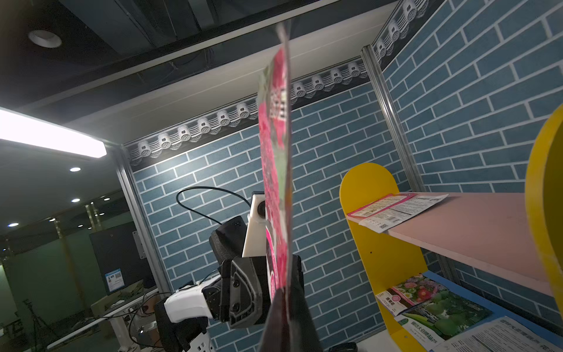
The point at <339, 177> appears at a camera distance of 77.5 centimeters.
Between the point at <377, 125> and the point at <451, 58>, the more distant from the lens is the point at <377, 125>.
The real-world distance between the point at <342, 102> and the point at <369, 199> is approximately 37.2 centimeters.
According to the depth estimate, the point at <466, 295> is 51.2 centimeters from the camera.
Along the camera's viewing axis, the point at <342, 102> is 78.7 centimeters out.
